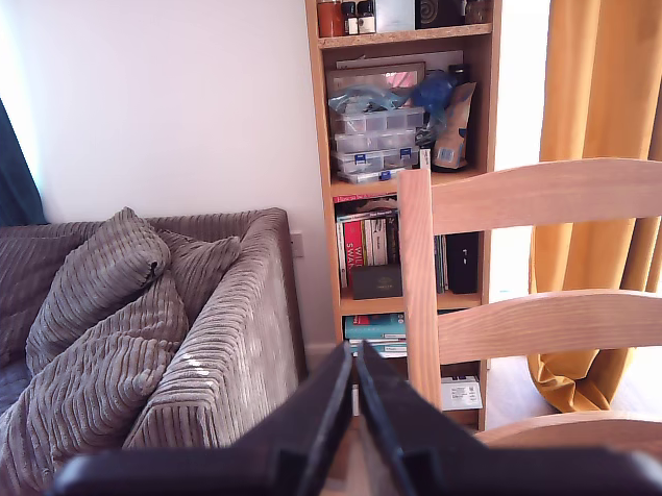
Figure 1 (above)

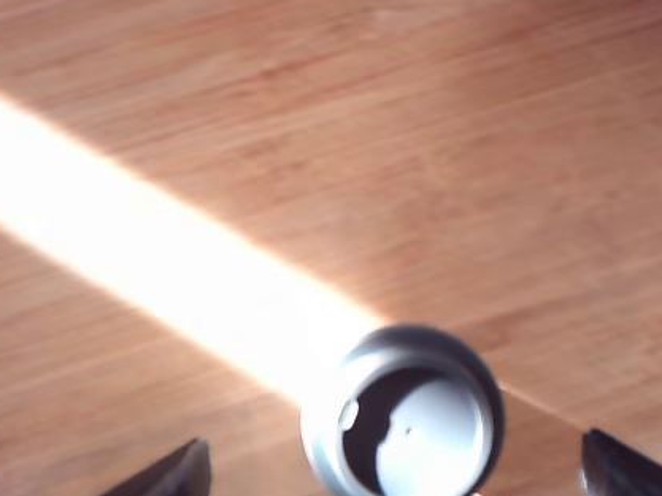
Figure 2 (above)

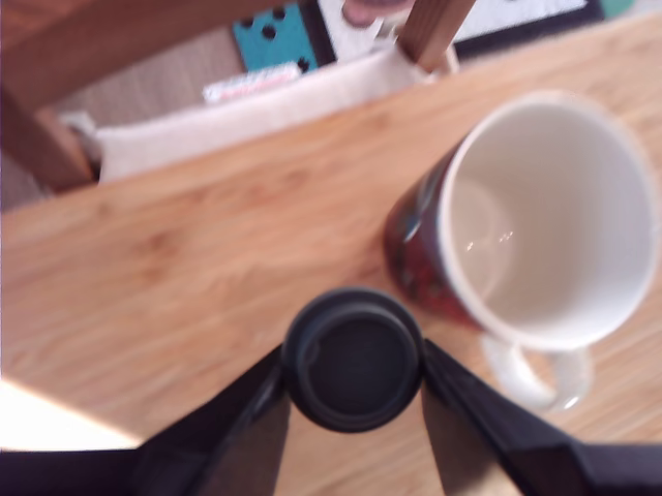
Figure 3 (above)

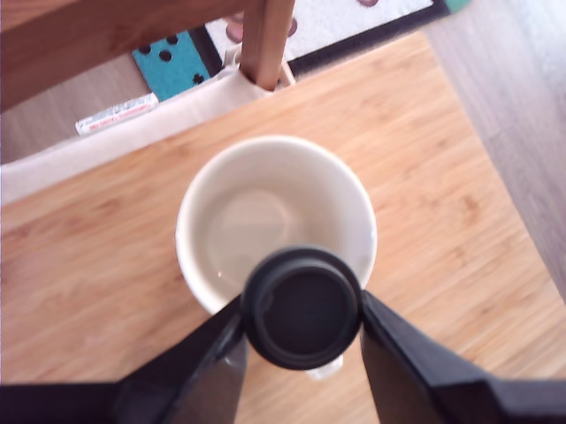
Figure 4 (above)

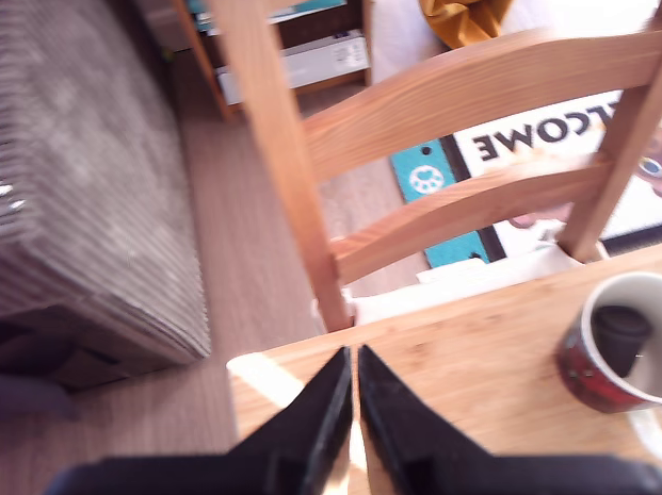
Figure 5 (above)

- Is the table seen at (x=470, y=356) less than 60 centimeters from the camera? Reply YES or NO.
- YES
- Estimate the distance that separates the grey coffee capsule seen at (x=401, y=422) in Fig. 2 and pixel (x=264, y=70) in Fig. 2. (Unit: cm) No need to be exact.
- roughly 9 centimeters
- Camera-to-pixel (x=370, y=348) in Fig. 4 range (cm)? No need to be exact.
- roughly 11 centimeters
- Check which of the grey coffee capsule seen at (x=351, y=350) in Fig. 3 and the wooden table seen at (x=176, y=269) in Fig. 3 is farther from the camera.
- the wooden table
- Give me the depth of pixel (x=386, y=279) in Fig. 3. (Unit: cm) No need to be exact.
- roughly 24 centimeters
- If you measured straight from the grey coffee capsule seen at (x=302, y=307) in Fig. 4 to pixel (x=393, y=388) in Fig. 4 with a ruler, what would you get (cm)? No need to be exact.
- roughly 3 centimeters
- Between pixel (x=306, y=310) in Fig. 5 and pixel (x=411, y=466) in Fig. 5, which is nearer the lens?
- pixel (x=411, y=466) in Fig. 5
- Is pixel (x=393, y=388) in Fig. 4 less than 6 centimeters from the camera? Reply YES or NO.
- NO
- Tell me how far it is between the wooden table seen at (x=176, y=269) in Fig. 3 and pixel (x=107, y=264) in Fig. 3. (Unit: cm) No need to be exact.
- roughly 3 centimeters
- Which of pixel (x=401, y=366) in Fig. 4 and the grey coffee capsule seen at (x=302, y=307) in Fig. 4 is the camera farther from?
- the grey coffee capsule seen at (x=302, y=307) in Fig. 4
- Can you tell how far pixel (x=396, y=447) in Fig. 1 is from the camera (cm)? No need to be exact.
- roughly 8 centimeters
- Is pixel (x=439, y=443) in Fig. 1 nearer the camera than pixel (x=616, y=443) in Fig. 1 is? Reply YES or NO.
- YES
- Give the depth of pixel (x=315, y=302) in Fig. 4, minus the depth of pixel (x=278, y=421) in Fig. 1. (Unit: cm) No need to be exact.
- 3 centimeters
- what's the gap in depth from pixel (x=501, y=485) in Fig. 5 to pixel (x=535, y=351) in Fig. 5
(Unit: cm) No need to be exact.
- roughly 33 centimeters
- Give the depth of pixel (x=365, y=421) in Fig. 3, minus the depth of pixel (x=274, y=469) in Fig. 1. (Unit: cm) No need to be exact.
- 5 centimeters
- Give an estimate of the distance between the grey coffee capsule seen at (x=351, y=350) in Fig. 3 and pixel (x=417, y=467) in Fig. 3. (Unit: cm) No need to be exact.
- roughly 16 centimeters
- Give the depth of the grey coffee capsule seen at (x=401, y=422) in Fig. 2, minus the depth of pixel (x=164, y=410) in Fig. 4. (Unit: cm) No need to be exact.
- 7 centimeters
